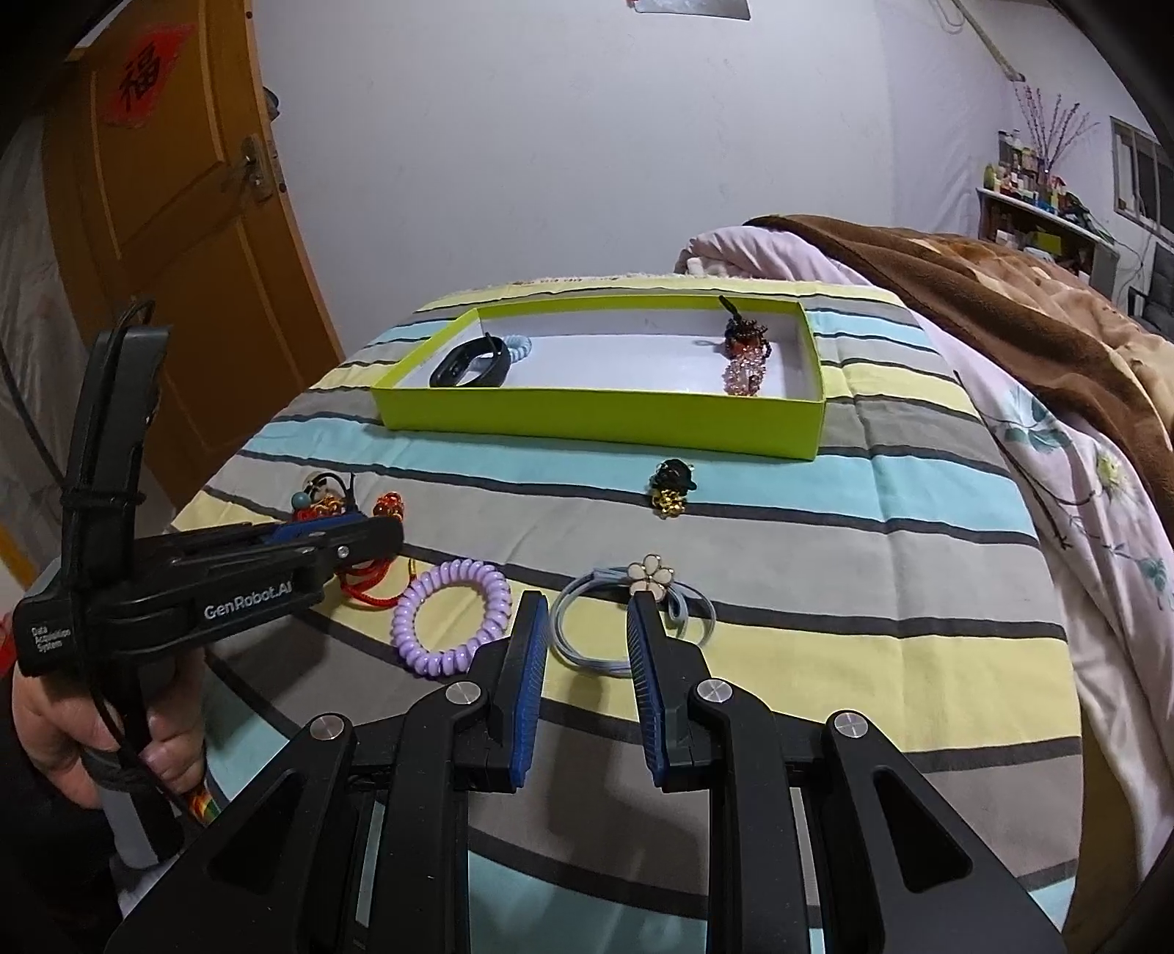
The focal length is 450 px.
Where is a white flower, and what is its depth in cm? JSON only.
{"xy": [650, 574], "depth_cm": 15.8}
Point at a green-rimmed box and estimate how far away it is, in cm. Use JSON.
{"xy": [629, 369], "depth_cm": 30.0}
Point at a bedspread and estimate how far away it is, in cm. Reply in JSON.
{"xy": [878, 577], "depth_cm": 14.9}
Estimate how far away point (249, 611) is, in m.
0.105
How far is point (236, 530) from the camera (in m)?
0.164
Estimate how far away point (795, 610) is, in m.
0.149
